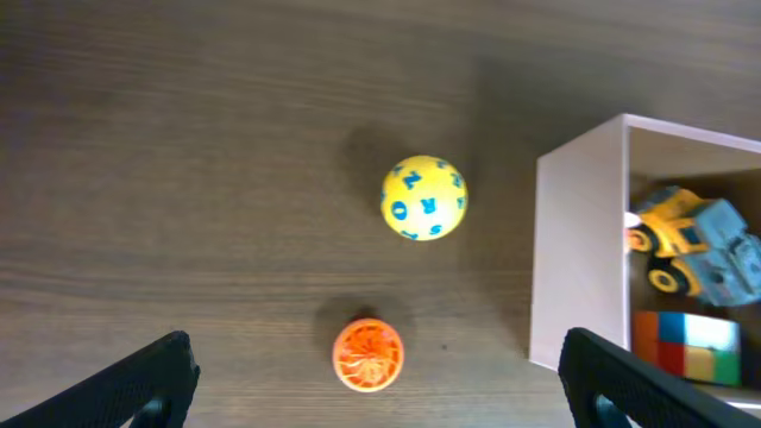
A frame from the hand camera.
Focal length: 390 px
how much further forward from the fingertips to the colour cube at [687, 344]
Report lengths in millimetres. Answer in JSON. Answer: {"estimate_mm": 158}
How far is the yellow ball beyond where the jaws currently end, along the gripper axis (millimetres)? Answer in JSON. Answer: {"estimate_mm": 181}
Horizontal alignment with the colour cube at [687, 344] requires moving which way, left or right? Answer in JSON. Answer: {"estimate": "right"}
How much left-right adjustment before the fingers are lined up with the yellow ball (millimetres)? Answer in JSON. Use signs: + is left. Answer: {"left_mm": -30}
